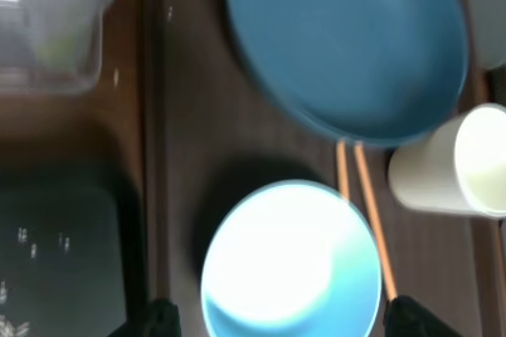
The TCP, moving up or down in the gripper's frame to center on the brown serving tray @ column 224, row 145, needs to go 4 cm down.
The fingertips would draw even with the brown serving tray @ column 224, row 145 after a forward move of 19 cm.
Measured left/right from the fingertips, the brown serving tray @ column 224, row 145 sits 4 cm left.
